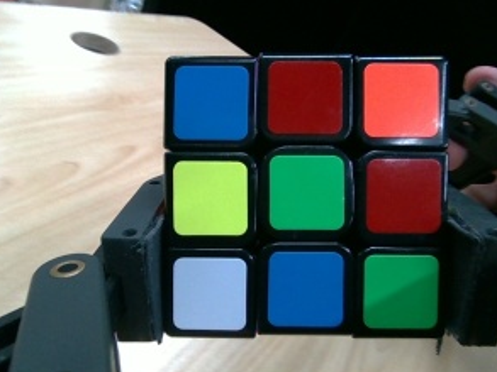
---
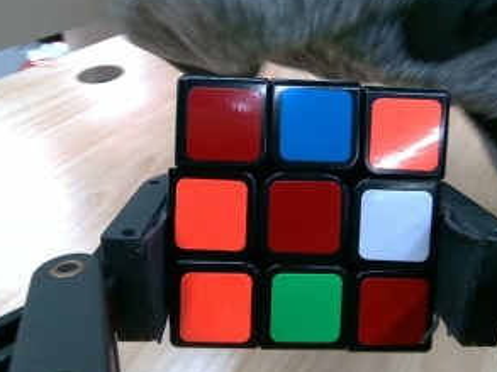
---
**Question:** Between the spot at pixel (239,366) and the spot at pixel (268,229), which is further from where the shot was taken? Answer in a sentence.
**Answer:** Comparing how far the spot at pixel (268,229) and the spot at pixel (239,366) are from the camera, the farther is the spot at pixel (239,366).

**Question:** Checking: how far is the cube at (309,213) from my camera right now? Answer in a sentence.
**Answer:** The distance between the lens and the cube at (309,213) is 3.2 inches.

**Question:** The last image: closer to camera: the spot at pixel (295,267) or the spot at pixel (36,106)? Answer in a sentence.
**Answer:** Of the spot at pixel (295,267) and the spot at pixel (36,106), the lower depth value goes to the spot at pixel (295,267).

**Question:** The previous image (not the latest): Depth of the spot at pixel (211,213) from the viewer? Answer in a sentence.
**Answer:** The depth of the spot at pixel (211,213) is 3.2 inches.

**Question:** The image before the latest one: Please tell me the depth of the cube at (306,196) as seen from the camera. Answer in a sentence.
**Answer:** The cube at (306,196) sits 3.1 inches from the camera.

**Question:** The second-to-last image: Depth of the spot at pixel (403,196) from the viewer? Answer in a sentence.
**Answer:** Judging by eye, the spot at pixel (403,196) is 3.1 inches from the camera.

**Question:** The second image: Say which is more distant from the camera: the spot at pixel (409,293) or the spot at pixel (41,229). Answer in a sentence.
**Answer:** Given the spot at pixel (409,293) and the spot at pixel (41,229), the farther one from the lens is the spot at pixel (41,229).

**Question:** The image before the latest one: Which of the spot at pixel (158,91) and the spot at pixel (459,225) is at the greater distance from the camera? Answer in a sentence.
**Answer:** Comparing the spot at pixel (158,91) with the spot at pixel (459,225), the object at greater depth is the spot at pixel (158,91).

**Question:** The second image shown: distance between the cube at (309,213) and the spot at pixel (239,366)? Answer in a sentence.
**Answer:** In the real scene, the cube at (309,213) and the spot at pixel (239,366) are separated by 4.3 inches, point to point.

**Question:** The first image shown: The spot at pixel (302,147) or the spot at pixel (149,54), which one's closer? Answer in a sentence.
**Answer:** In the comparison between the spot at pixel (149,54) and the spot at pixel (302,147), the closer to the camera is the spot at pixel (302,147).

